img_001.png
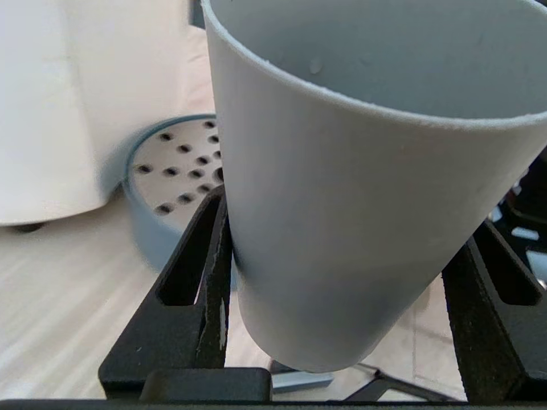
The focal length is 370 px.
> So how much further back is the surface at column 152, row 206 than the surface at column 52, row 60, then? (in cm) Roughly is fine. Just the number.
4
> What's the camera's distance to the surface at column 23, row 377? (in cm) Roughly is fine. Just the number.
20
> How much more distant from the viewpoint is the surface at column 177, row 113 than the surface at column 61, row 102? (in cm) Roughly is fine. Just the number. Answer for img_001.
10
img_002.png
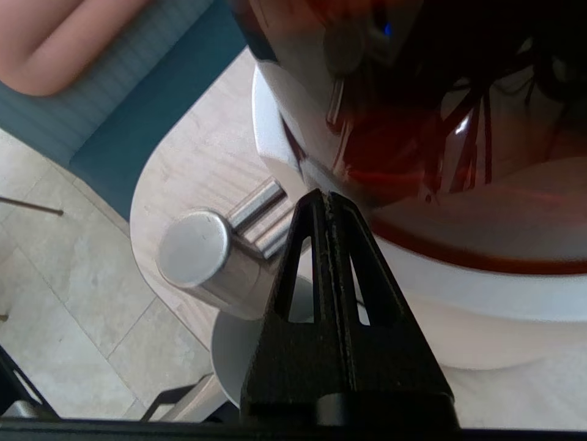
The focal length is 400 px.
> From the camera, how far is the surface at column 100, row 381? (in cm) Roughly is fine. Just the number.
129
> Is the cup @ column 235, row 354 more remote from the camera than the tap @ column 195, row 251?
Yes.
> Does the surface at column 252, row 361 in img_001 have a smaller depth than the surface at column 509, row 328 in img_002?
No.
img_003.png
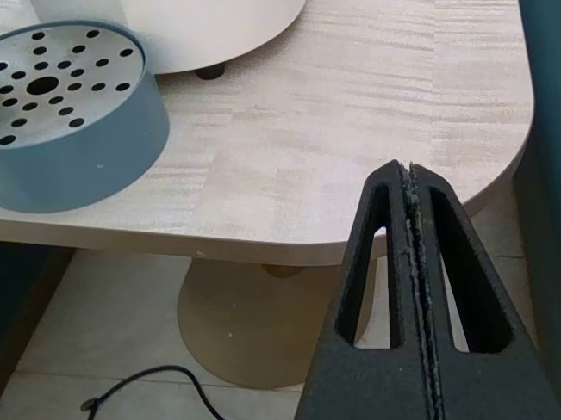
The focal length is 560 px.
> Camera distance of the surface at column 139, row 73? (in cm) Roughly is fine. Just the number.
32
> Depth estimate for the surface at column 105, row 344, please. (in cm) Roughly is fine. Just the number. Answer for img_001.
21
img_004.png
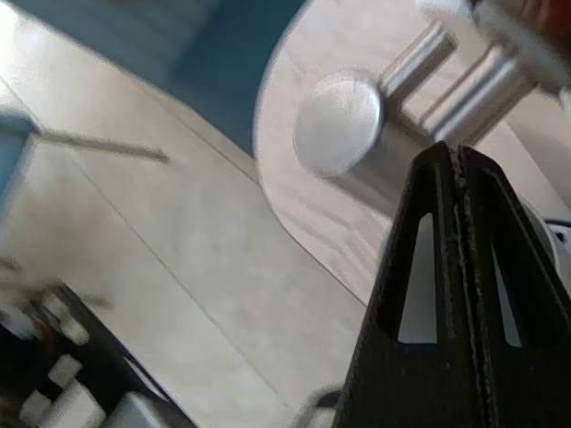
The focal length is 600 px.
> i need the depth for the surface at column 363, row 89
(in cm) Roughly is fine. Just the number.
14
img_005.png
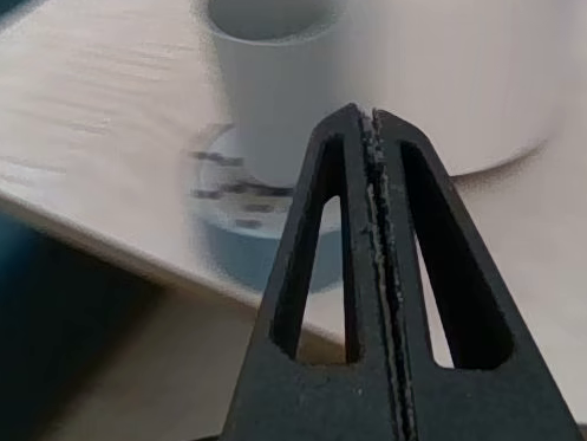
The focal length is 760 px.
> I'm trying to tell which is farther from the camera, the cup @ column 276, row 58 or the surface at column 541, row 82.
surface at column 541, row 82
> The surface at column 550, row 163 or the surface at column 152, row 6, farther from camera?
surface at column 152, row 6
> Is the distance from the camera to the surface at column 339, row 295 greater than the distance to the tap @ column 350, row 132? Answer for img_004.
Yes.
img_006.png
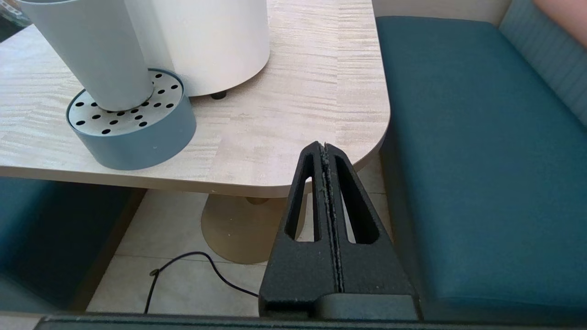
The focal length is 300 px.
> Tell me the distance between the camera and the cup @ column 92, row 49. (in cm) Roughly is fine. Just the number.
25
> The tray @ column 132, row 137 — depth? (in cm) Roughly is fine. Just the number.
28
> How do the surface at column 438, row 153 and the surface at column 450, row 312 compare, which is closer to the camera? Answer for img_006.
surface at column 450, row 312
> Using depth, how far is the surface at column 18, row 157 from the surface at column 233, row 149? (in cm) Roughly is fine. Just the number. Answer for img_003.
11
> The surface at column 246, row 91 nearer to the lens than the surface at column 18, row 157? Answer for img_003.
No.
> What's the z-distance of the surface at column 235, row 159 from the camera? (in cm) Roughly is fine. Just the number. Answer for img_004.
173
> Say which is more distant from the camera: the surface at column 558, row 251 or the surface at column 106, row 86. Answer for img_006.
surface at column 558, row 251
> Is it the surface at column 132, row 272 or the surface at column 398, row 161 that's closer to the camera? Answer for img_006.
surface at column 398, row 161
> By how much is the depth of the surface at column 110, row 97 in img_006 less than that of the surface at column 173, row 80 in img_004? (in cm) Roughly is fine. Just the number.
90
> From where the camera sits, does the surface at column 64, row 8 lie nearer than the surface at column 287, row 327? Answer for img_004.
Yes.
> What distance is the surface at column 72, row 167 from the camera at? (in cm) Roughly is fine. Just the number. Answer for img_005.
53
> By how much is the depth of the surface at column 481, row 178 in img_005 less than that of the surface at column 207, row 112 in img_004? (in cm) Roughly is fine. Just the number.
59
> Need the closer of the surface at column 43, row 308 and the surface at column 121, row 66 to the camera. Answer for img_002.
surface at column 121, row 66
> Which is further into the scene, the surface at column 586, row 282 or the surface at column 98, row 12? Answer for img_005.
surface at column 98, row 12
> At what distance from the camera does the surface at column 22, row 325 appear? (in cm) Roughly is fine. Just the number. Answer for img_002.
150
